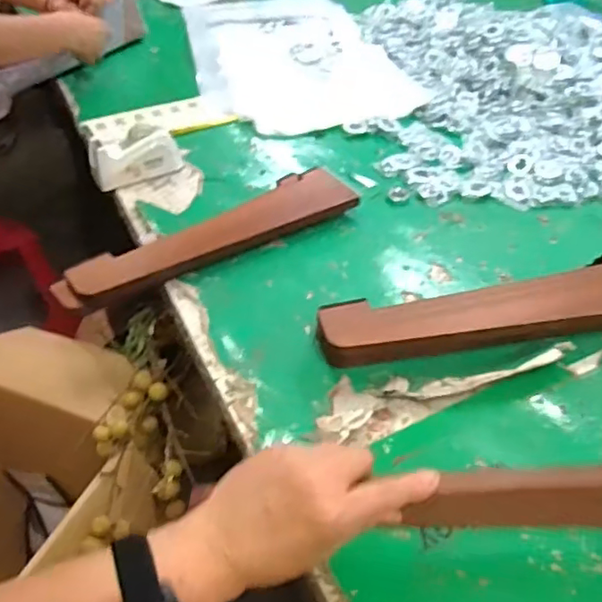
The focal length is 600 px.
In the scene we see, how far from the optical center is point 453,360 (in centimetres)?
59.9

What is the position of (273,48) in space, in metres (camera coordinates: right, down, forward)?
(-0.050, -0.456, 1.087)

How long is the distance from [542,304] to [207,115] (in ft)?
2.010

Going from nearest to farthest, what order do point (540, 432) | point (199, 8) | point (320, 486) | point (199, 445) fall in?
point (320, 486) → point (540, 432) → point (199, 445) → point (199, 8)

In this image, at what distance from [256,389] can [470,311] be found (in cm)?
22.1

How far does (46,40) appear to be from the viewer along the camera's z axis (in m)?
0.904

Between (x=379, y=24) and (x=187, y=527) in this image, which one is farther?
(x=379, y=24)

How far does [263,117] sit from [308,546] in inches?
28.72

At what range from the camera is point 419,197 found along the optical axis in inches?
31.46

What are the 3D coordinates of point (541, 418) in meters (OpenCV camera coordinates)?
(0.223, 0.109, 0.552)

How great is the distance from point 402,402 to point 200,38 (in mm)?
850

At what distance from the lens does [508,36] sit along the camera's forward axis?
41.31 inches

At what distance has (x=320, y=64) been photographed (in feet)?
3.453

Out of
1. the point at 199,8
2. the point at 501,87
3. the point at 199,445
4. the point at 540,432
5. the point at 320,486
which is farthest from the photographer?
the point at 199,8

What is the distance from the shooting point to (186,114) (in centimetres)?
96.2

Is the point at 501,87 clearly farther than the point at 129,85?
No

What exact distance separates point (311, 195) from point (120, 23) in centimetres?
64.9

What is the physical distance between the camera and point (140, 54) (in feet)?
3.751

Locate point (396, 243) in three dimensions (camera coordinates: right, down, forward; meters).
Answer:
(0.117, -0.069, 0.727)

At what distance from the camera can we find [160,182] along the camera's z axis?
0.814 m

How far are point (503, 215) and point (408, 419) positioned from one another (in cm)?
34.4

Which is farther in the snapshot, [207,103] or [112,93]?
[112,93]

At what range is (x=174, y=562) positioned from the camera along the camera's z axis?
0.355 metres
